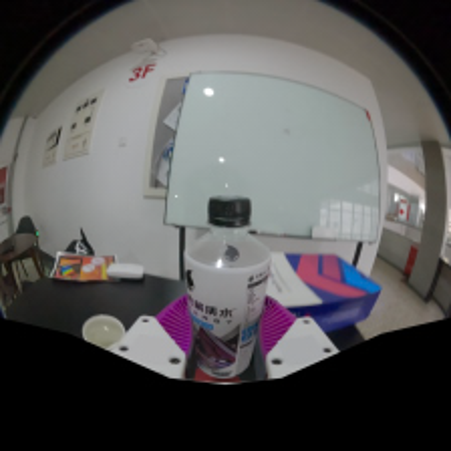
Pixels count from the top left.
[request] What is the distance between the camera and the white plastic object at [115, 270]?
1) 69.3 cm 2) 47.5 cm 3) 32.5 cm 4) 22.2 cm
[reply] 2
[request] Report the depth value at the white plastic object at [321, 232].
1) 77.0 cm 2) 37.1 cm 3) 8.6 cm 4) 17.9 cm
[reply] 1
